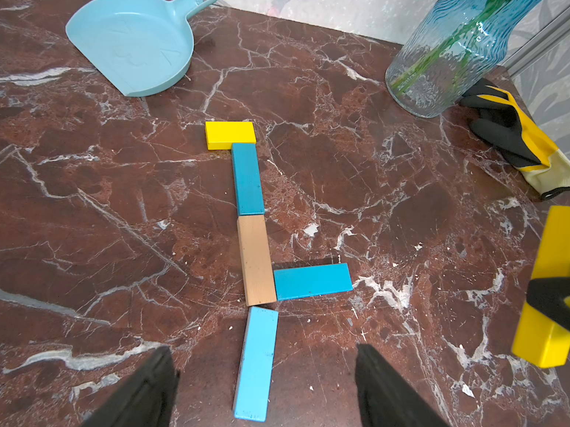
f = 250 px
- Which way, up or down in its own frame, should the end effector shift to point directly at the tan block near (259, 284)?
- Down.
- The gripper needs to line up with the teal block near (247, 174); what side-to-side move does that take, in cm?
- 1.9 cm to the left.
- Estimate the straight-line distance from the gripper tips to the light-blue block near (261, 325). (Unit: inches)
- Approx. 6.1 in.
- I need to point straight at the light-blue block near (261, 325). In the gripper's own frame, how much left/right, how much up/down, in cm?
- 0.2 cm to the left, then 11.0 cm down.
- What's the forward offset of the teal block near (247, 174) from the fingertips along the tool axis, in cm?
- Approx. 22.4 cm.
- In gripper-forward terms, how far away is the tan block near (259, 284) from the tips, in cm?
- Approx. 13.7 cm.
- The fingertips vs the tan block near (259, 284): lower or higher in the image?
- Lower.
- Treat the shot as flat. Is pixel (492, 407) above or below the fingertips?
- Below.
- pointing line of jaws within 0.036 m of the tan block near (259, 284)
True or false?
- False.
